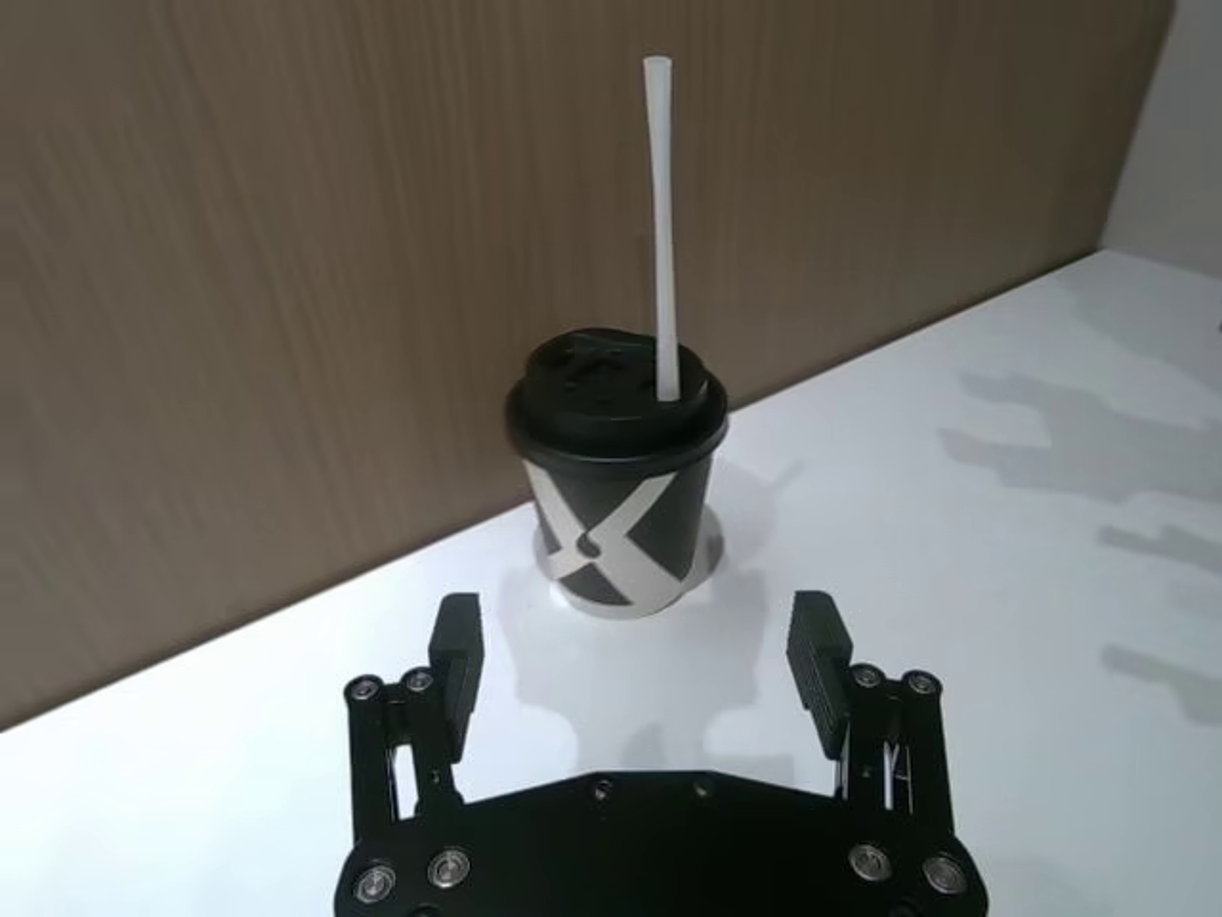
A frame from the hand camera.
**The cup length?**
115 mm

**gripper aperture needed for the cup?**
75 mm

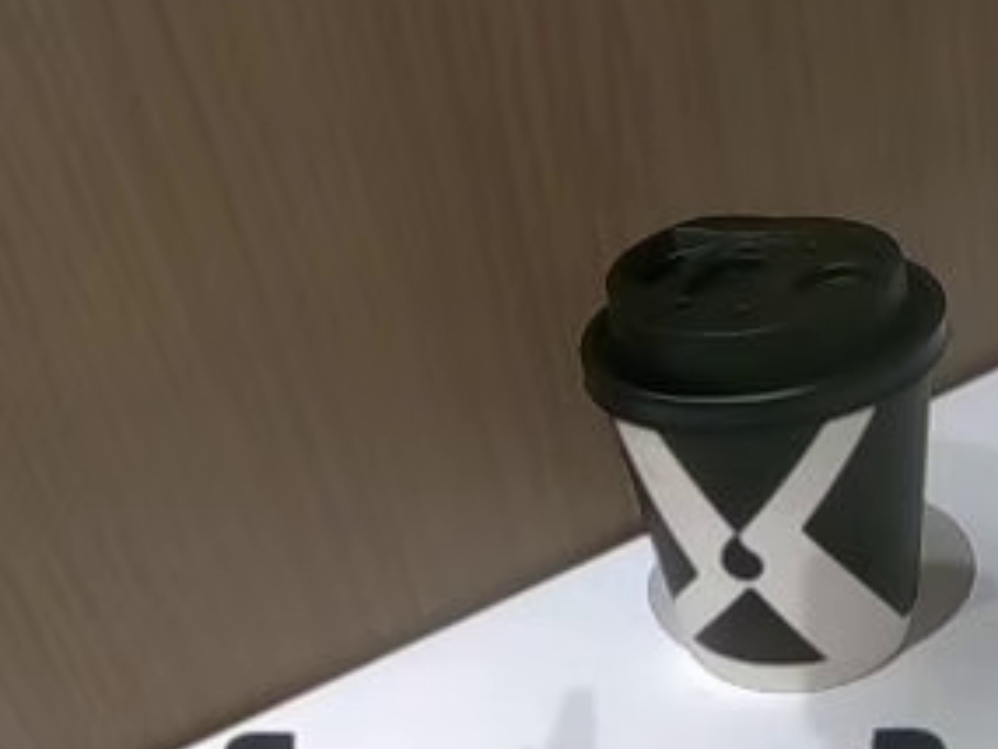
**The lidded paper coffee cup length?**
121 mm

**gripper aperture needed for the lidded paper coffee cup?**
74 mm

